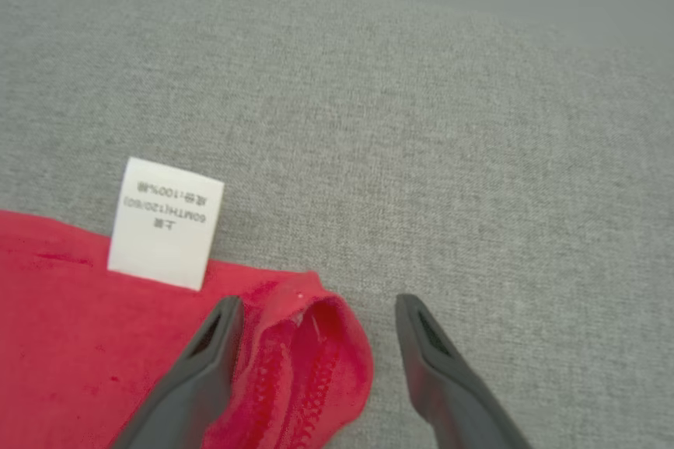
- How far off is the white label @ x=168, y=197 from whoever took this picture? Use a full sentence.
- The camera depth at the white label @ x=168, y=197 is 0.103m.
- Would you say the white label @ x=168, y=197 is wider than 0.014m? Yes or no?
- yes
